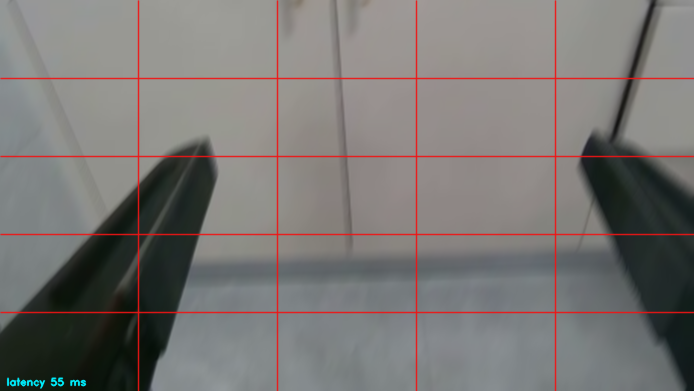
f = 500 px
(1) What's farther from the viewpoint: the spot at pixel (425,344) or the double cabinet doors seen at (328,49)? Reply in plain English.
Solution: That would be the spot at pixel (425,344).
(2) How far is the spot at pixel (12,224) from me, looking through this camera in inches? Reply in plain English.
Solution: Somewhere near 27.1 inches.
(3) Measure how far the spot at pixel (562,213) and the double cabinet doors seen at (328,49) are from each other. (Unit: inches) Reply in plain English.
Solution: approx 20.2 inches
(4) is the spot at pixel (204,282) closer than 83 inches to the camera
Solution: Yes.
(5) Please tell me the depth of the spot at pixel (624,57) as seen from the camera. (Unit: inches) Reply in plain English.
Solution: Approximately 27.2 inches.
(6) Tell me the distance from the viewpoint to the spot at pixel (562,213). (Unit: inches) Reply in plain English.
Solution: The camera is 34.7 inches from the spot at pixel (562,213).
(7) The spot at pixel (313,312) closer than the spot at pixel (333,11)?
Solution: No.
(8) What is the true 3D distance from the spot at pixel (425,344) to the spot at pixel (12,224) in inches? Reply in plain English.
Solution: Just about 27.0 inches.
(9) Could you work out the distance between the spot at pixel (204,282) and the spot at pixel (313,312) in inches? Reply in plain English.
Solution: Just about 9.2 inches.
